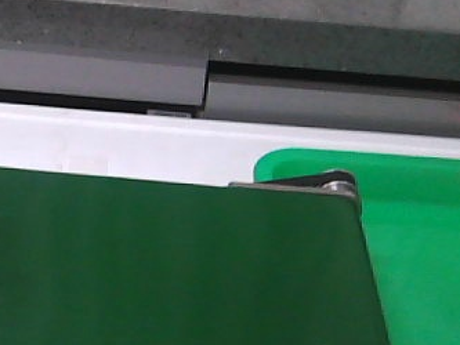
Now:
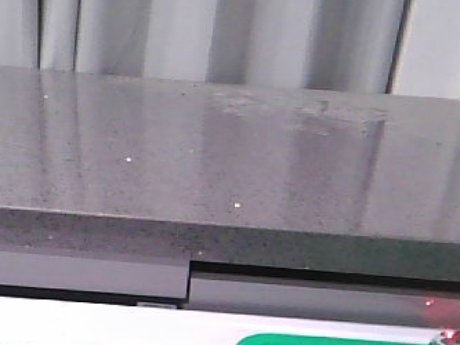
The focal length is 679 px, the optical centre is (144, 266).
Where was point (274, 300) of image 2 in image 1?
[302, 107]
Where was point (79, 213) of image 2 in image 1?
[78, 0]
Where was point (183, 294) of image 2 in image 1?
[199, 101]
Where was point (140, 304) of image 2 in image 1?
[150, 112]
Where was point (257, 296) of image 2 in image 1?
[283, 102]
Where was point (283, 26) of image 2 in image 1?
out of view
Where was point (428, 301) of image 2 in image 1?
out of view
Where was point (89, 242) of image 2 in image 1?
[90, 37]
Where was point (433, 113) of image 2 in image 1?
out of view
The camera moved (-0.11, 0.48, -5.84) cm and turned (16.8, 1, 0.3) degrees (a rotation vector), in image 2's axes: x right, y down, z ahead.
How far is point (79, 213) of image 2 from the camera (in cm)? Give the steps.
In image 1: (78, 0)
Lens distortion: small
Without the rotation = (78, 0) rotated by (-16.8, -1, -0.3) degrees = (70, 212)
Parallax in x = 70 − 79 = -9 px, too small to triangulate
Depth by eye ≈ 61.3 cm
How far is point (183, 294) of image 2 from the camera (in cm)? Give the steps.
In image 1: (199, 101)
Lens distortion: small
Without the rotation = (199, 101) rotated by (-16.8, -1, -0.3) degrees = (185, 303)
Parallax in y = 303 − 294 = 9 px, too small to triangulate
Depth by eye ≈ 65.8 cm
